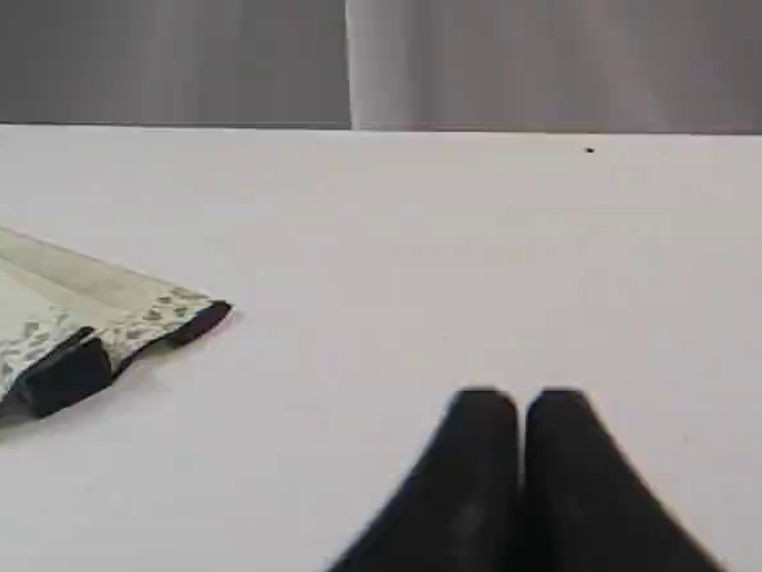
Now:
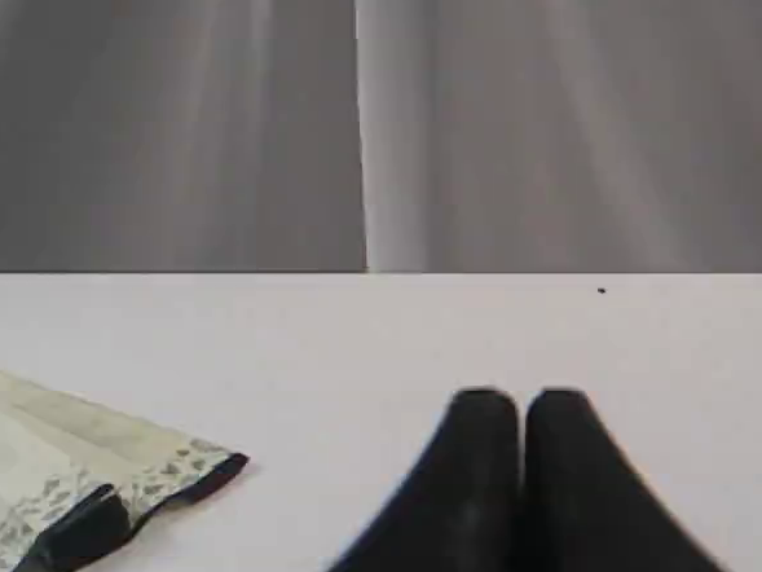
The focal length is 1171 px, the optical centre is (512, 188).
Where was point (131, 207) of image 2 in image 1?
[113, 66]
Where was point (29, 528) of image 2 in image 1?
[9, 369]
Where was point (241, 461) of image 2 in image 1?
[224, 308]
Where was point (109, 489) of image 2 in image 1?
[89, 332]
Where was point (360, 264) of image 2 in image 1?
[344, 119]
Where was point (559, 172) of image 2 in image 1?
[550, 39]
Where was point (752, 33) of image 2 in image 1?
out of view
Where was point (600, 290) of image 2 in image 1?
[588, 150]
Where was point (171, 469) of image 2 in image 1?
[153, 315]
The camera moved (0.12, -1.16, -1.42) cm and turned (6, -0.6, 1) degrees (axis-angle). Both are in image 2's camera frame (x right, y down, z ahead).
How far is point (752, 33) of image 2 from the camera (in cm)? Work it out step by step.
In image 1: out of view, so can't triangulate
Estimated depth ≈ 142.3 cm
